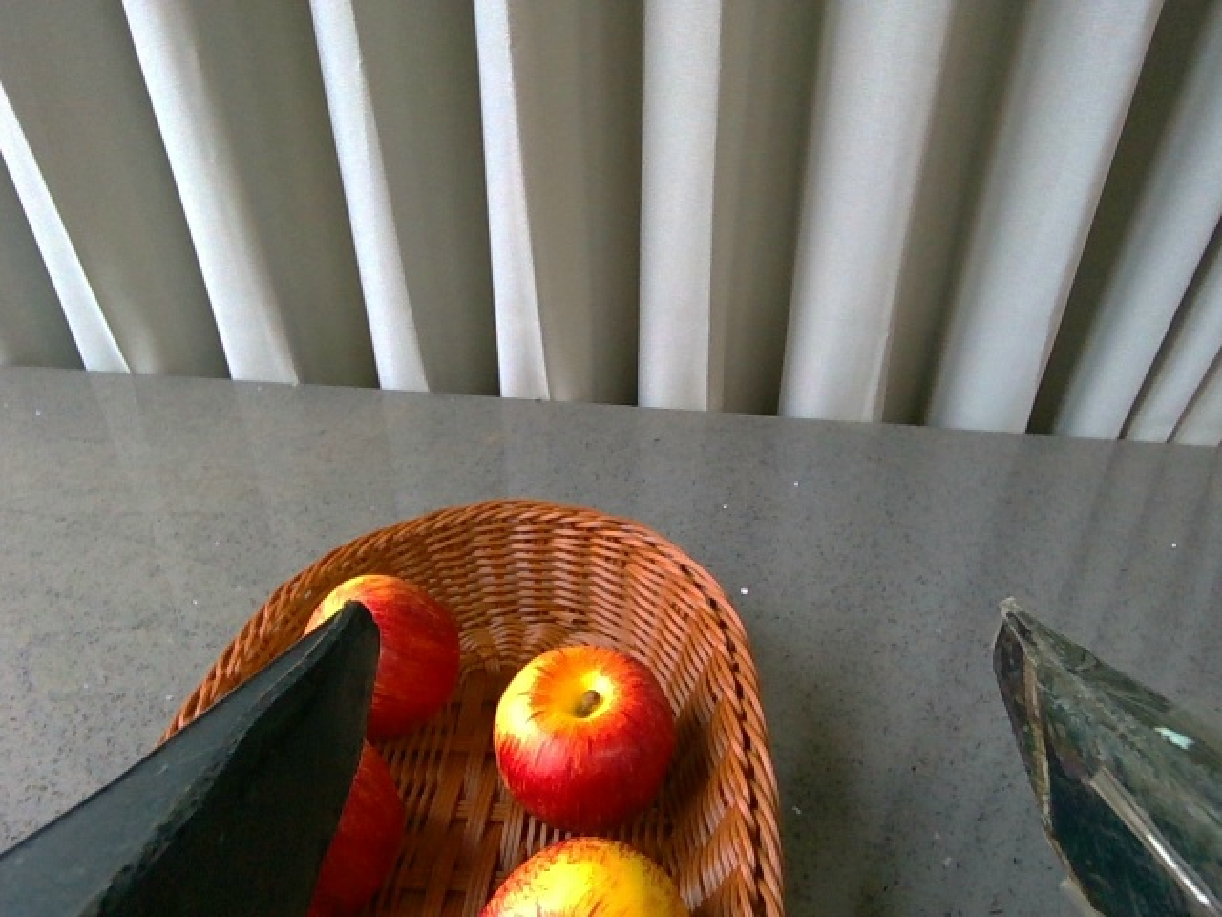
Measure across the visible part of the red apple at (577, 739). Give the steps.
Real size ≈ 7.1 cm
Edge pixels: (493, 739), (674, 739)
Size in the image = 674 - 493 = 181 px
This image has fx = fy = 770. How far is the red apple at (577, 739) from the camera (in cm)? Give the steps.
Distance = focal length * real size / size in the image = 770 * 7.1 / 181 = 30.2 cm
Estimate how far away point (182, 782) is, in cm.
6.6
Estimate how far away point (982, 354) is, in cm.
63.1
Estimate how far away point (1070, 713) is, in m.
0.08
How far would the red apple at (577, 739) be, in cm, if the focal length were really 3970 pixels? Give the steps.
Distance = focal length * real size / size in the image = 3970 * 7.1 / 181 = 155.7 cm
